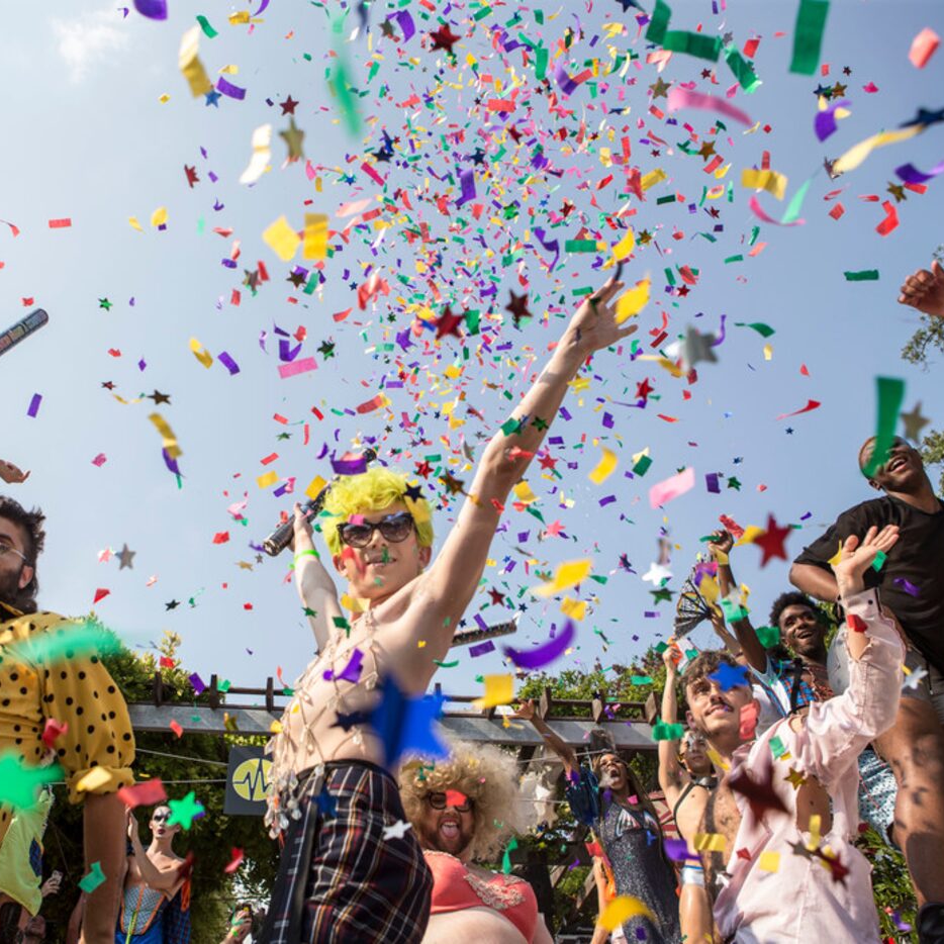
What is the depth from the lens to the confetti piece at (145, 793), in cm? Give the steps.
Edges: (121, 801), (164, 788)
Physical size parallel to the image plane ≈ 12.4 cm
Size in pixels = sqrt((164 - 121)^2 + (801 - 788)^2) = 45 px
Focal length ≈ 870 px
Distance = focal length * physical size / size in pixels = 870 * 12.4 / 45 = 239.7 cm
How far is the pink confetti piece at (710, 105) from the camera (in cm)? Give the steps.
Edges: (666, 98), (750, 117)
Physical size parallel to the image plane ≈ 26.9 cm
Size in pixels = sqrt((750 - 666)^2 + (117 - 98)^2) = 86 px
Distance = focal length * physical size / size in pixels = 870 * 26.9 / 86 = 272.1 cm
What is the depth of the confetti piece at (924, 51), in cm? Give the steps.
Edges: (934, 31), (912, 65)
Physical size parallel to the image plane ≈ 10.8 cm
Size in pixels = sqrt((934 - 912)^2 + (65 - 31)^2) = 40 px
Distance = focal length * physical size / size in pixels = 870 * 10.8 / 40 = 234.9 cm
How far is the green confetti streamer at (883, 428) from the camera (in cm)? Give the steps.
Edges: (888, 376), (873, 478)
Physical size parallel to the image plane ≈ 23.8 cm
Size in pixels = sqrt((888 - 873)^2 + (478 - 376)^2) = 103 px
Distance = focal length * physical size / size in pixels = 870 * 23.8 / 103 = 201.0 cm
